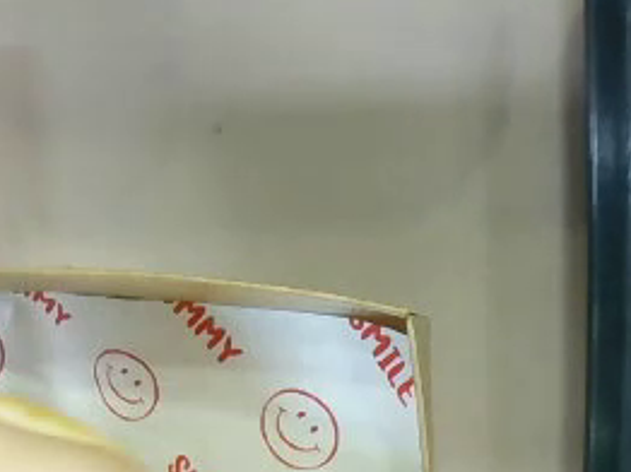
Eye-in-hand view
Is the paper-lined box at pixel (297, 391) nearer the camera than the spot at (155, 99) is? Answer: yes
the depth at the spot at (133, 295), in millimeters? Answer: 164 mm
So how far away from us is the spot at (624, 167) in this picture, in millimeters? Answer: 324 mm
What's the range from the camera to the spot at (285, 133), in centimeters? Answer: 35.2 cm
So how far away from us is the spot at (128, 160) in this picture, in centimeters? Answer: 36.7 cm
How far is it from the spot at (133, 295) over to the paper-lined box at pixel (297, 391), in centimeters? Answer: 3.6 cm
